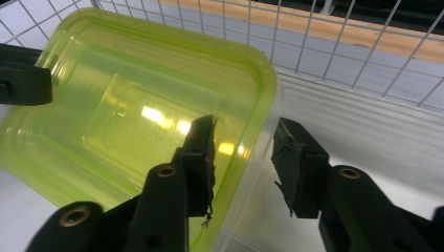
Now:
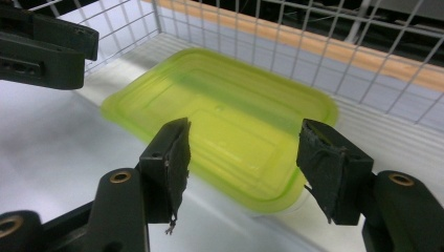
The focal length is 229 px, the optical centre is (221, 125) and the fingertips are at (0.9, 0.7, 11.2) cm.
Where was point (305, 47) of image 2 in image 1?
[255, 19]
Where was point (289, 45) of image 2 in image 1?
[237, 18]
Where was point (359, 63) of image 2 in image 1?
[317, 31]
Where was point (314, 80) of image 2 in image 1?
[272, 57]
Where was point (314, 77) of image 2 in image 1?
[271, 54]
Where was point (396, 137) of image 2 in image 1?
[362, 113]
